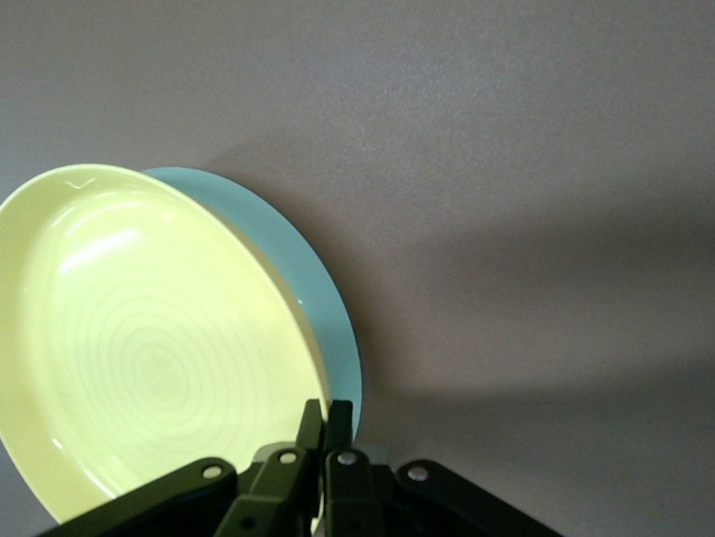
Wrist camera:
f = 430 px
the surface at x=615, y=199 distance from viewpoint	0.14 m.
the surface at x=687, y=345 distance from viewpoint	0.14 m.
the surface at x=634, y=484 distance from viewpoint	0.15 m.
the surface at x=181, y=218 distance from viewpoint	0.17 m.
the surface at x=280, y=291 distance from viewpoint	0.15 m.
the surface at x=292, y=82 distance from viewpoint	0.17 m.
